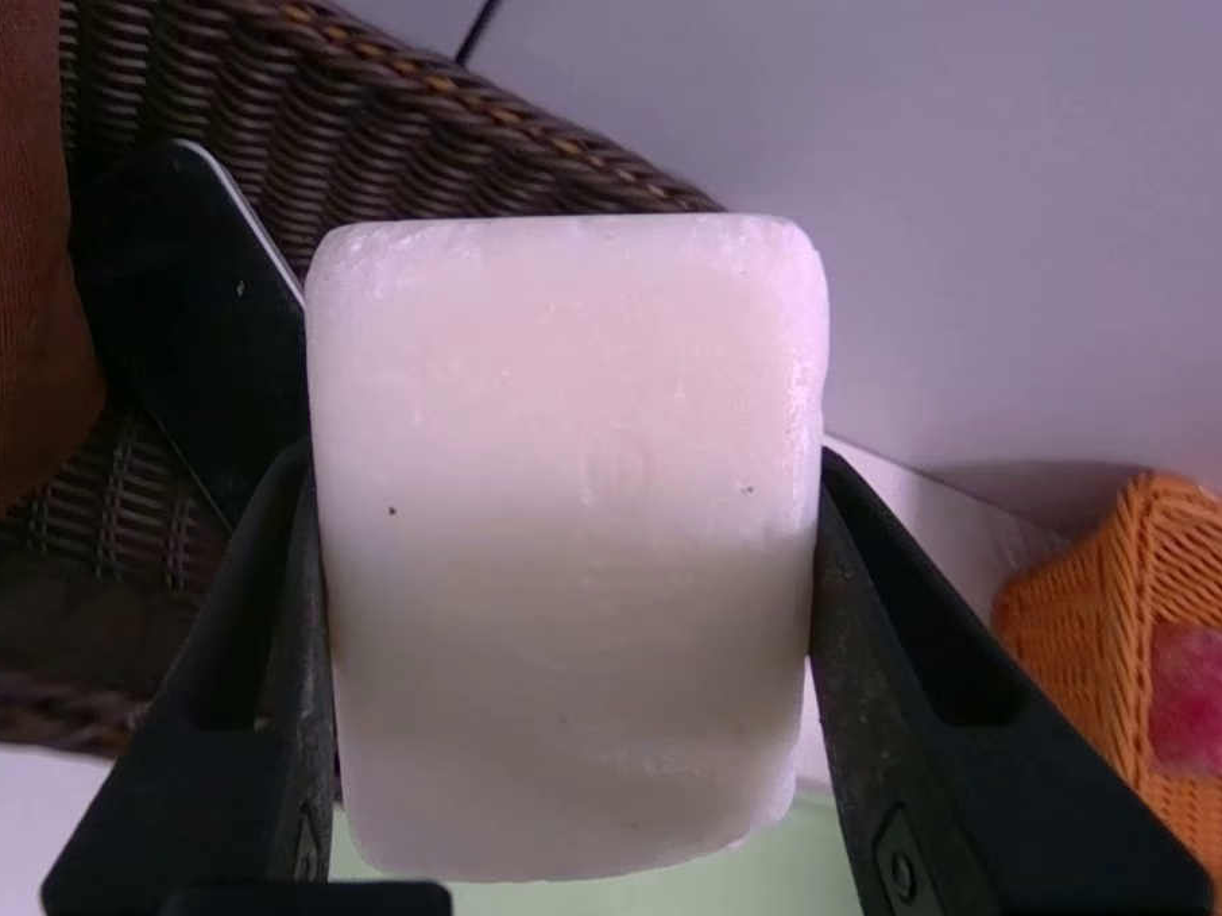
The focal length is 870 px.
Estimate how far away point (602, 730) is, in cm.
10.2
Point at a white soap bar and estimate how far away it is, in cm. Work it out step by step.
Pixel: (572, 362)
Endpoints: (563, 217), (585, 877)
Span in the image = sqrt((585 - 563)^2 + (877 - 217)^2) = 660 px
Physical span: about 7.8 cm
Depth = focal length * physical span / span in the image = 870 * 7.8 / 660 = 10.3 cm
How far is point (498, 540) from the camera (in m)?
0.10
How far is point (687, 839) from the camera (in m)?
0.10
